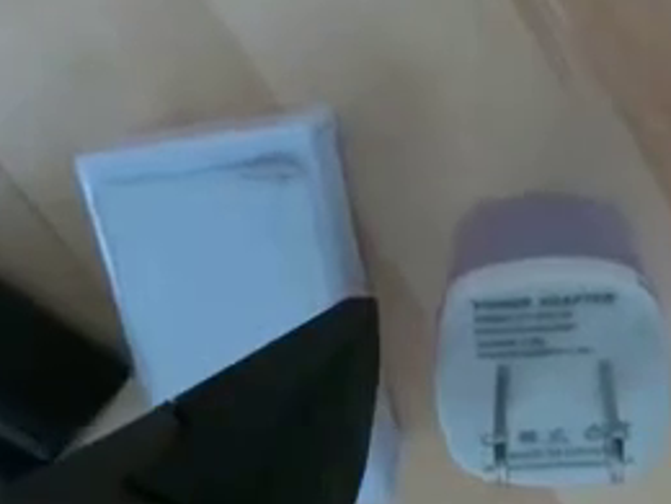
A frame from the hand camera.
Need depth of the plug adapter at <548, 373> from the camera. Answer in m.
0.105
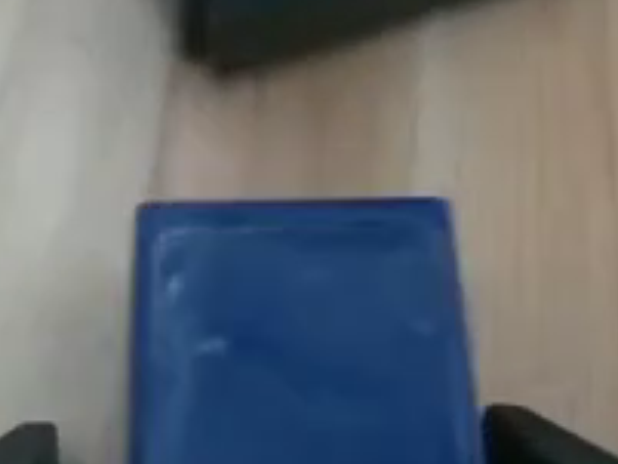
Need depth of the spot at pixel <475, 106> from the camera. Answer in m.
0.119
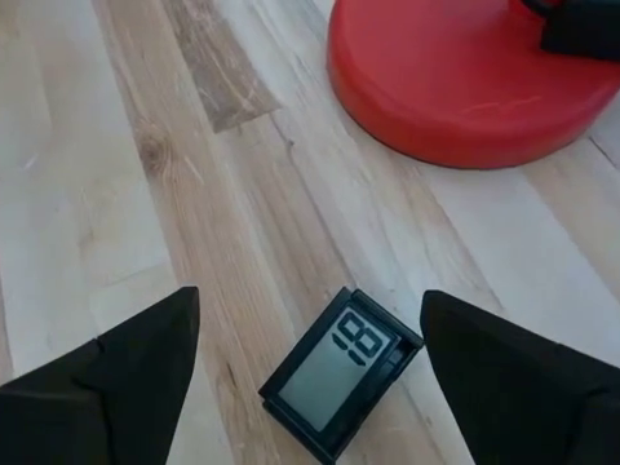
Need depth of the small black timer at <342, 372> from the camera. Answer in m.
0.171
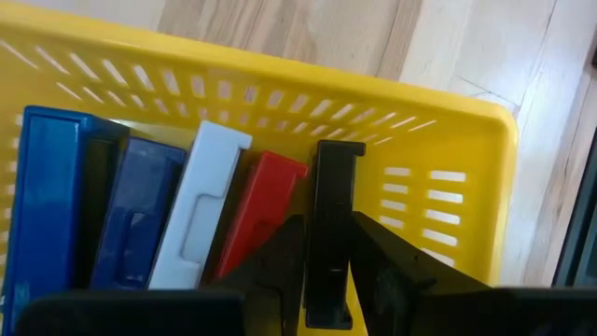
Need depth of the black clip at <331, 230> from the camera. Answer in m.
0.095
